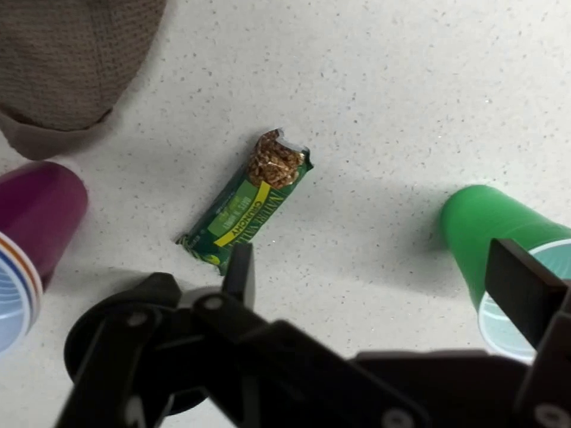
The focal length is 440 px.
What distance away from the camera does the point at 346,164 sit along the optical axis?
0.346 m

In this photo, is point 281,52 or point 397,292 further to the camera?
point 397,292

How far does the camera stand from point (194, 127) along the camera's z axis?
0.329 metres

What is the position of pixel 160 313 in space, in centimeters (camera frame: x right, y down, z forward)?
(-3.2, 2.6, 11.2)

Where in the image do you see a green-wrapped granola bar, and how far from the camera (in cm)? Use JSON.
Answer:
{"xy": [250, 202], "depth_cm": 32.8}

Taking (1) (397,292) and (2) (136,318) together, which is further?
(1) (397,292)

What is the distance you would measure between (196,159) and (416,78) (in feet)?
0.575

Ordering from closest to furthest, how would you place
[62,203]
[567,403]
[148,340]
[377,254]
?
[567,403] < [148,340] < [62,203] < [377,254]

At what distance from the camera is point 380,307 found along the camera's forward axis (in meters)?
0.411

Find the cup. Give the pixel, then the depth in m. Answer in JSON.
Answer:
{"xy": [499, 220], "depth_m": 0.302}

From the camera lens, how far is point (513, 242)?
151mm

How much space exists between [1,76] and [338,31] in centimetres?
21.3

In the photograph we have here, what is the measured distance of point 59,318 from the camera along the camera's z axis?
0.405 meters

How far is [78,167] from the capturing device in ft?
1.116

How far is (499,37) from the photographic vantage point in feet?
1.006

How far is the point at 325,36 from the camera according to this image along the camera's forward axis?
0.992ft

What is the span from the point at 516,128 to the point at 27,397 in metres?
0.525

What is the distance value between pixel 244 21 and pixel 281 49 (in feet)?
0.101

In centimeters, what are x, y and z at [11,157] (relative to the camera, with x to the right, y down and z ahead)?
(-20.9, -4.3, 33.5)
